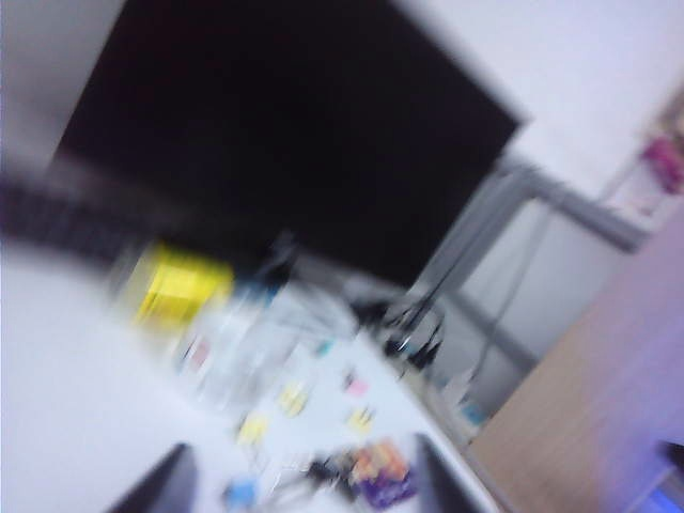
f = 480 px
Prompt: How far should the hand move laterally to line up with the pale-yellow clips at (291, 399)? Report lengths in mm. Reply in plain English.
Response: To line the gripper up with the pale-yellow clips at (291, 399), it needs to move 58 millimeters to the left.

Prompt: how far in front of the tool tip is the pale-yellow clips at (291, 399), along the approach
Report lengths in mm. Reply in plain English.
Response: Ignoring sideways offset, the pale-yellow clips at (291, 399) are ahead of the fingertips along the tool axis by 318 millimeters.

